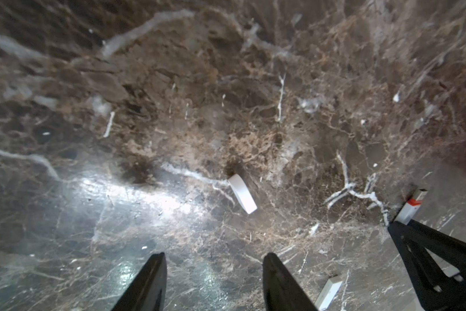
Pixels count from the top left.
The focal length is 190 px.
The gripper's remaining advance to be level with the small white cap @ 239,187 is 0.032 m.
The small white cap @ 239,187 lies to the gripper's right.
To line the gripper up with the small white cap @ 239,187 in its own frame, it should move 0.016 m to the right and 0.020 m up.
